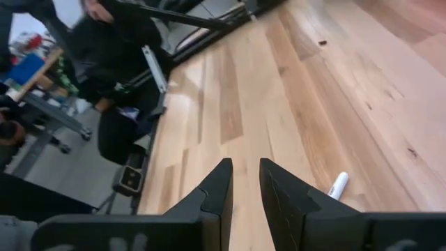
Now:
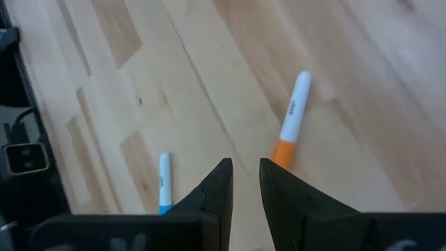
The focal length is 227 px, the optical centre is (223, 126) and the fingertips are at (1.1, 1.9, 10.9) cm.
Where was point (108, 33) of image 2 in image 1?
[223, 124]
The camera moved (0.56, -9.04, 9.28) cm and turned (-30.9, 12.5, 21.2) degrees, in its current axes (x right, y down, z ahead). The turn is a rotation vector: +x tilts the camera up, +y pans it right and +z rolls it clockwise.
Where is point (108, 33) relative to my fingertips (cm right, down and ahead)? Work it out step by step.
Same point in image 1: (223, 124)
Lens distortion: small
Without the rotation = (223, 124) rotated by (30.9, -12.5, -21.2) degrees = (141, -1)
Shift in y = -1 − 33 = -34 px
Pixels from centre = -1 − 126 = -127 px
Depth = (focal length × move down − pixels from centre × move ahead) ÷ shift = (227 × (-9.04) − (-127) × 9.28) ÷ (-34) = (-2052.08 − (-1178.56)) ÷ (-34) = -873.52 ÷ (-34) = 25.7 cm
Right of the camera ≈ -13.2 cm
Down from the camera ≈ -10.7 cm
From the fingertips = (right, down, depth) − fingertips = (-13.2, -10.7, 25.7) − (1.1, 1.9, 10.9) = (-14.3, -12.6, 14.8) cm
Between the fingers? no
